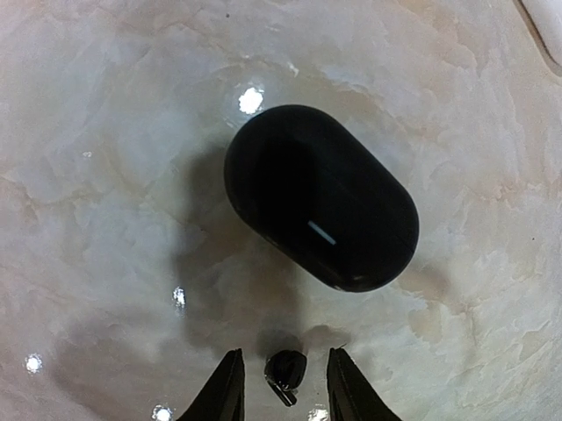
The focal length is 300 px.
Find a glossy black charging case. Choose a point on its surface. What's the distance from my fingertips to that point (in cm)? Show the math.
Where the fingertips would meet: pixel (285, 363), depth ≈ 9.3 cm
Glossy black charging case: pixel (307, 186), depth ≈ 7.7 cm
Forward = object depth - fingertip depth = 7.7 - 9.3 = -1.6 cm
Right of the fingertips ≈ 0.5 cm
Down from the fingertips ≈ -5.9 cm
Distance = √(forward² + right² + down²) = √((-1.6)² + 0.5² + (-5.9)²) = 6.1 cm
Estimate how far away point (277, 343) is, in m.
0.111
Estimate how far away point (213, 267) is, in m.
0.102
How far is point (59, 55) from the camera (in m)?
0.080
